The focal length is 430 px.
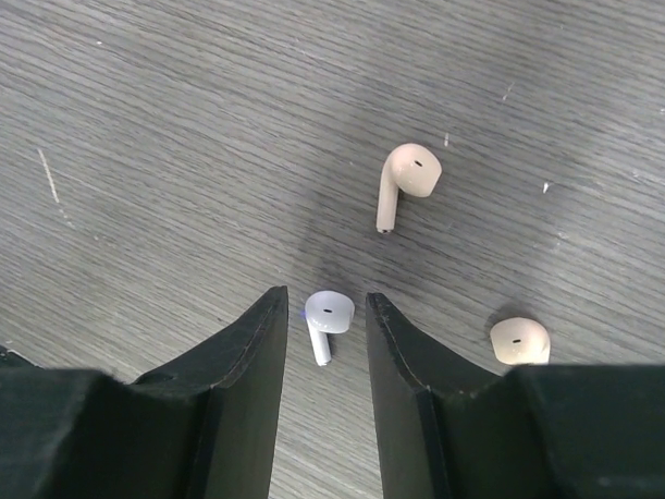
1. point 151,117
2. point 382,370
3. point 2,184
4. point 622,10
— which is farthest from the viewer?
point 2,184

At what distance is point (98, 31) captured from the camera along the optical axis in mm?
163

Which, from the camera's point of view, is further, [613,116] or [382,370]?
[613,116]

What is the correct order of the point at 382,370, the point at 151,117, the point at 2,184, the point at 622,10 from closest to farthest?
the point at 382,370 < the point at 622,10 < the point at 151,117 < the point at 2,184

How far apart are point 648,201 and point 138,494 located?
0.15 metres

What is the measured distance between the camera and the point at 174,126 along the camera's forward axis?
0.16 meters

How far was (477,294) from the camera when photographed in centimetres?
14.7

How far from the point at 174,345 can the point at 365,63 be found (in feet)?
0.46

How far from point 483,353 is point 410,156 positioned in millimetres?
75

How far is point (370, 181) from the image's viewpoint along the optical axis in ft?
0.49

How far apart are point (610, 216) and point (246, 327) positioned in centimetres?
11.4

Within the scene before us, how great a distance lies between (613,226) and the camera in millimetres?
131

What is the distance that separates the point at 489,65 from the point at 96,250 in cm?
17.2

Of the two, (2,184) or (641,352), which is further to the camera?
(2,184)

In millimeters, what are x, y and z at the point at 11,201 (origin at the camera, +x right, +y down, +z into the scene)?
(-148, -22, 194)

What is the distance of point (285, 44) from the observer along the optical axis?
0.15 meters

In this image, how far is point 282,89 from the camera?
14.9 cm

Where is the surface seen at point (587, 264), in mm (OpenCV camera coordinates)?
(82, 5, 135)

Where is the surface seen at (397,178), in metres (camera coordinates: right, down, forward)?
(0.020, -0.022, 0.134)

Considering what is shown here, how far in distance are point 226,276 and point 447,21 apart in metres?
0.12

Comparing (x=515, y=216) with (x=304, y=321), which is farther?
(x=304, y=321)

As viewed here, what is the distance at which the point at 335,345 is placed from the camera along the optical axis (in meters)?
0.17

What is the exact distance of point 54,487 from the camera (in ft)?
0.10
